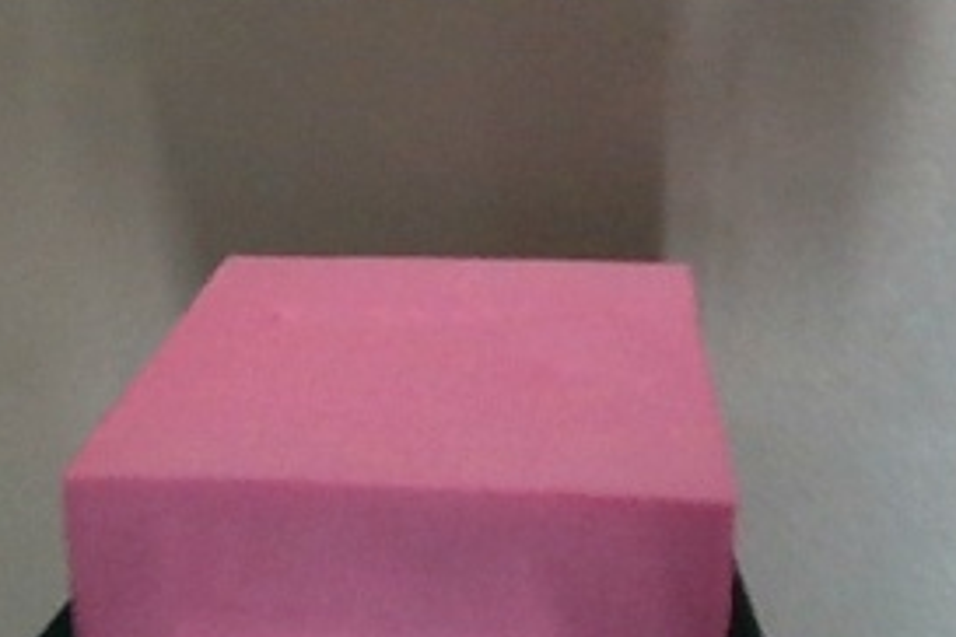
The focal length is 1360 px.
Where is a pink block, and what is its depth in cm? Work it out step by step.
Position in the image: (400, 516)
Opposite edges: (75, 607), (726, 607)
Span in the image = 726 - 75 = 651 px
True span: about 5.8 cm
Distance from the camera = focal length * true span / span in the image = 1360 * 5.8 / 651 = 12.1 cm
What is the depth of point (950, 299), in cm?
17.8
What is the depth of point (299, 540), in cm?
11.9
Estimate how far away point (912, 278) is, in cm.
17.9
